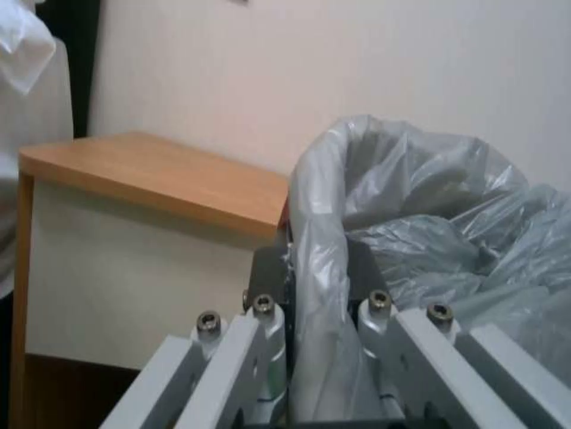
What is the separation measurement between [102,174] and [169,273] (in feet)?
0.336

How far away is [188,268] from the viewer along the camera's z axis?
32.3 cm

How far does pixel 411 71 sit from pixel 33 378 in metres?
0.762

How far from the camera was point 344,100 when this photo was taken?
25.04 inches

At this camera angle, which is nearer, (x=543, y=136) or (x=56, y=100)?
(x=56, y=100)

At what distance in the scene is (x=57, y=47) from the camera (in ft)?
1.498

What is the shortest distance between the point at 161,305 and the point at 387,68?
578 millimetres

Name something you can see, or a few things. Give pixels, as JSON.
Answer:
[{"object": "grey film", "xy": [321, 280]}]

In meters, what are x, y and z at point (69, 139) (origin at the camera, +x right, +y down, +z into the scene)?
(-0.376, -0.102, 0.491)

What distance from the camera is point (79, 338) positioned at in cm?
31.8

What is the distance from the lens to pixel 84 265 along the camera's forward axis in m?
0.304

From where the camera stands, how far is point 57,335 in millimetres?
314

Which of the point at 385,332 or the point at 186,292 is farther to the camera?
the point at 186,292

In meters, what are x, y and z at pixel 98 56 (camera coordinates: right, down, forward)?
(-0.361, -0.232, 0.545)

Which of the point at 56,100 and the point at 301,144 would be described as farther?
the point at 301,144

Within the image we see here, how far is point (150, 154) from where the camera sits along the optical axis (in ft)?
1.397

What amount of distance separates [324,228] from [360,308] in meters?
0.030

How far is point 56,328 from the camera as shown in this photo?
1.025 feet
